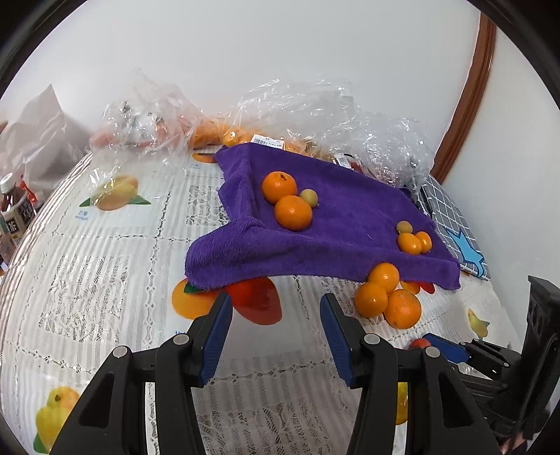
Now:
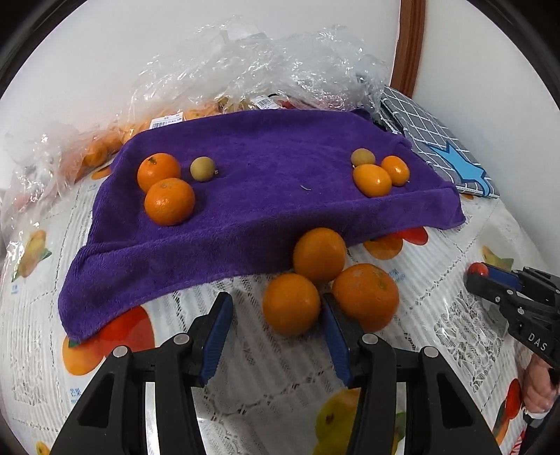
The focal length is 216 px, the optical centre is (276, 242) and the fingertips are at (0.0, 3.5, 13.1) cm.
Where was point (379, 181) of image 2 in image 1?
[415, 246]
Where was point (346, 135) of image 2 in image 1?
[393, 207]
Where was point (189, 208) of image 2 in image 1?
[308, 223]
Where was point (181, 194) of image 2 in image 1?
[307, 211]
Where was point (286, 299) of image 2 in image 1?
[374, 294]
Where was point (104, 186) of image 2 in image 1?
[241, 177]
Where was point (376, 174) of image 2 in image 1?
[413, 241]
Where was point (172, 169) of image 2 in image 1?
[294, 190]
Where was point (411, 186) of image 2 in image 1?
[431, 255]
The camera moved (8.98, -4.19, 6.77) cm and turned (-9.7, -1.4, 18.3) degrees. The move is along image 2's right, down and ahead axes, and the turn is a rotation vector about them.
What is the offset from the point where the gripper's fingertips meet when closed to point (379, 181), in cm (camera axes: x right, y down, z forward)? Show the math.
Match in image 1: (415, 246)
Lens distortion: too large to triangulate
Depth by eye ≈ 17.3 cm
Right of the camera ≈ 9.3 cm
Down from the camera ≈ -5.5 cm
Offset = (right, down, depth) - fingertips = (9.3, -5.5, 17.3) - (0.0, 3.5, 13.1) = (9.3, -9.0, 4.2) cm
Is that point where the fingertips would close? no
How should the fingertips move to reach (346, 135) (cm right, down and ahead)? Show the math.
Match in image 1: (393, 207)
Lens distortion: too large to triangulate
Depth by eye ≈ 27.4 cm
Right of the camera ≈ 10.2 cm
Down from the camera ≈ -15.6 cm
Offset = (right, down, depth) - fingertips = (10.2, -15.6, 27.4) - (0.0, 3.5, 13.1) = (10.2, -19.1, 14.3) cm
Is that point where the fingertips would close? no
